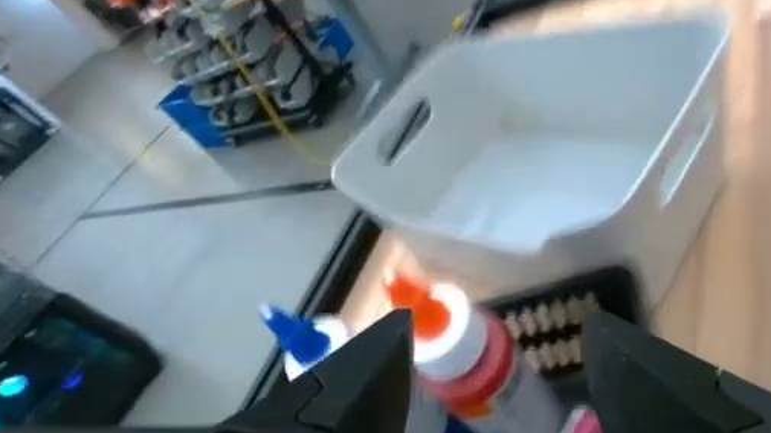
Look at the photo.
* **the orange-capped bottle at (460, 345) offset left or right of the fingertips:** Left 1 centimeter.
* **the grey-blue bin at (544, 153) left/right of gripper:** Right.
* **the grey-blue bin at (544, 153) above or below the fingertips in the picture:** Above.
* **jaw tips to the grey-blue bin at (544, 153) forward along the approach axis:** 25 centimeters.
